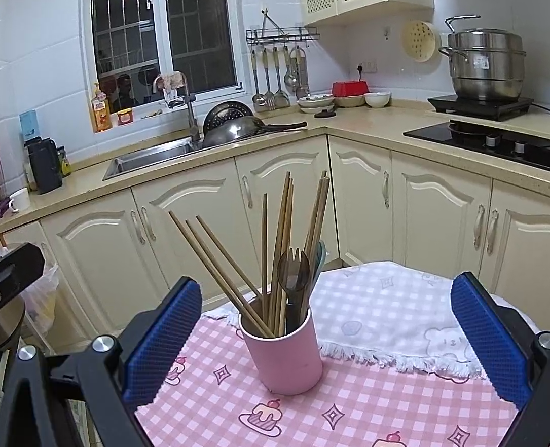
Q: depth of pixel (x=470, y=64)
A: ~29.5 in
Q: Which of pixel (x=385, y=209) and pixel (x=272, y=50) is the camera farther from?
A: Pixel (x=272, y=50)
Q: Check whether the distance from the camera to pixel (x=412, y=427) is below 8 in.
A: No
